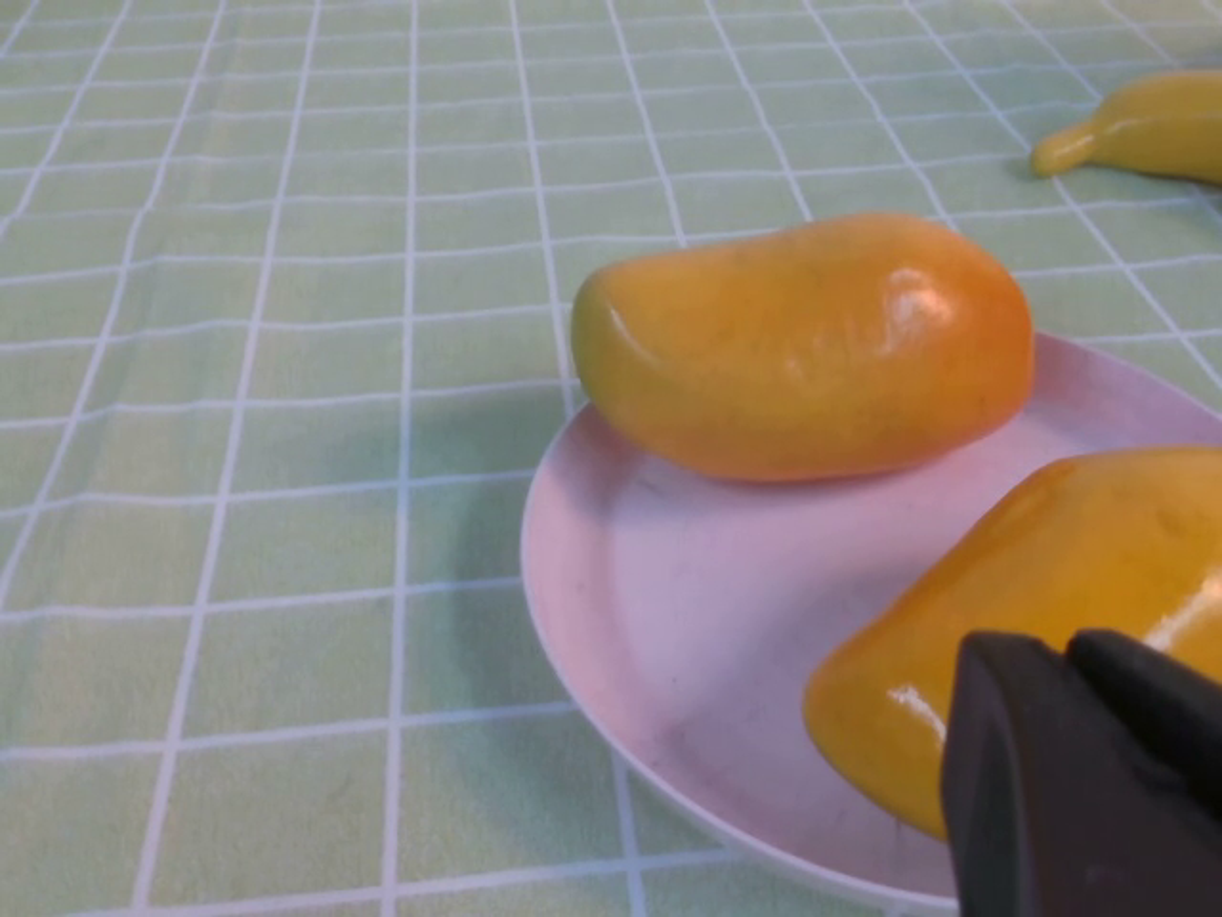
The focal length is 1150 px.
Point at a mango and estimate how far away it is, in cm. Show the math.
Position in the image: (860, 342)
Edge pixels: (587, 392), (1027, 315)
Apparent span = sqrt((1027 - 587)^2 + (392 - 315)^2) = 447 px
Real span: about 10.8 cm
Depth = focal length * real span / apparent span = 1150 * 10.8 / 447 = 27.8 cm
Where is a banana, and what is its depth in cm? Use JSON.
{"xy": [1156, 125], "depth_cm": 41.0}
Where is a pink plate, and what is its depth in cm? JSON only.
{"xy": [690, 597], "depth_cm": 27.9}
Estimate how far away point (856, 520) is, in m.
0.30
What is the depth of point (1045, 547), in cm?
21.5
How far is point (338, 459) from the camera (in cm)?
32.3
